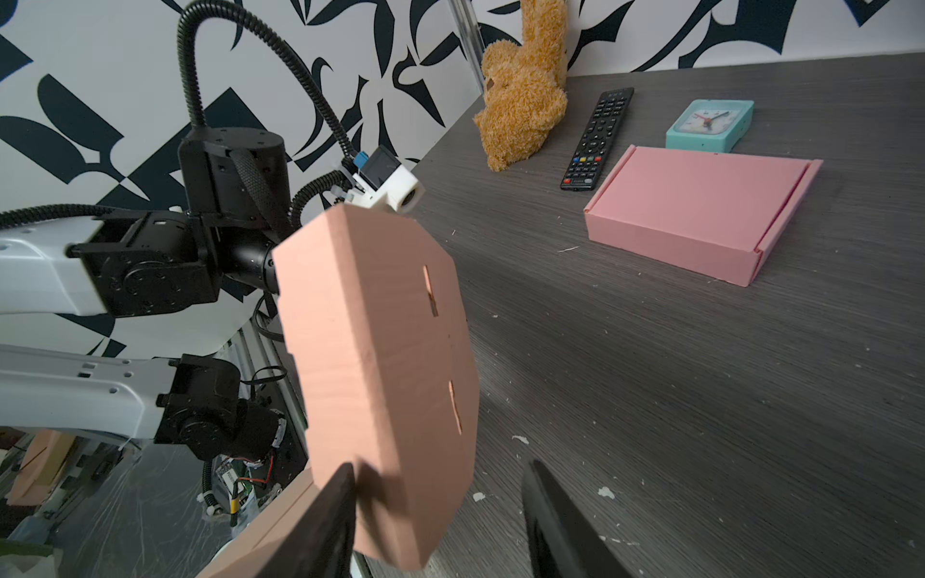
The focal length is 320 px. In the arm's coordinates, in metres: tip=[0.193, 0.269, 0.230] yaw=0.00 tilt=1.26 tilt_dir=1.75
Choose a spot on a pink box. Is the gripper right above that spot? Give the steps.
Pink box: pixel (695, 209)
Where the gripper would land: (437, 477)
Error right in the picture ~ 0.176 m
Error up in the picture ~ 0.224 m
Picture right, in the arm's axes = (cos(yaw), sin(yaw)) = (cos(0.00), sin(0.00)) = (1.000, 0.000)
Picture up, in the arm's axes = (-sin(yaw), cos(yaw)) = (0.000, 1.000)
Move = error right * picture right + error up * picture up = 0.176 * (1.000, 0.000) + 0.224 * (0.000, 1.000) = (0.176, 0.224) m
Target = tip + move = (0.193, 0.269) + (0.176, 0.224) = (0.369, 0.493) m
Length of the move = sqrt(0.176**2 + 0.224**2) = 0.285 m
Lined up (within 0.02 m)? 0.285 >= 0.02, so no
